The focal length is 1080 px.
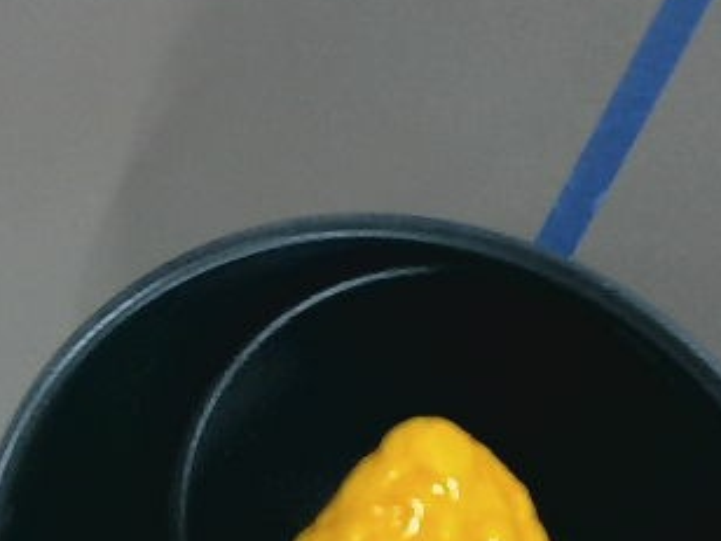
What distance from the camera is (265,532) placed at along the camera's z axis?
275 mm

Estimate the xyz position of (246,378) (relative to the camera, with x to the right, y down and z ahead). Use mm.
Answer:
(-29, 28, 274)

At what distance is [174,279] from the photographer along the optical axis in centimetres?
20.1

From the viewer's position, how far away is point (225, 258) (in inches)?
7.75

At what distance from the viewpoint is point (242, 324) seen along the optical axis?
26.8cm

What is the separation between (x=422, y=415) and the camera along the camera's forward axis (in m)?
0.265

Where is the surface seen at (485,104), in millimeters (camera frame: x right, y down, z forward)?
(30, -39, 265)

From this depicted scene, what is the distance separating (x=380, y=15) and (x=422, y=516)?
0.152 metres

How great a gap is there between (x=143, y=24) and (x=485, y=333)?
0.119m

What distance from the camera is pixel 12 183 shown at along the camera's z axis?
11.65 inches

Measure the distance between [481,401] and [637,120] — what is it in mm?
75

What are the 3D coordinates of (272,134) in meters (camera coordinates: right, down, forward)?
(-0.022, -0.034, 0.278)

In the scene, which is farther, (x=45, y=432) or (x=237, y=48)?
(x=237, y=48)

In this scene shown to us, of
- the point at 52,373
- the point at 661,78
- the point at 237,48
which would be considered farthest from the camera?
the point at 237,48

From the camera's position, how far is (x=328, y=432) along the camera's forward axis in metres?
0.271

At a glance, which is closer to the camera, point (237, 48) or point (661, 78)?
point (661, 78)

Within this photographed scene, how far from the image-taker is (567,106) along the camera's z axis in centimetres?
26.0

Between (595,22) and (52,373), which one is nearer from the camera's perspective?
(52,373)

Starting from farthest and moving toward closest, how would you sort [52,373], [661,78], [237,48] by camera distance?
[237,48]
[661,78]
[52,373]

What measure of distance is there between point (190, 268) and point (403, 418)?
87 millimetres

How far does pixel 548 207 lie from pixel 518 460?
61 millimetres

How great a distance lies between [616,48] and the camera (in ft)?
0.844

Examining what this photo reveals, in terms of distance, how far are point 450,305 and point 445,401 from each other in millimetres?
24
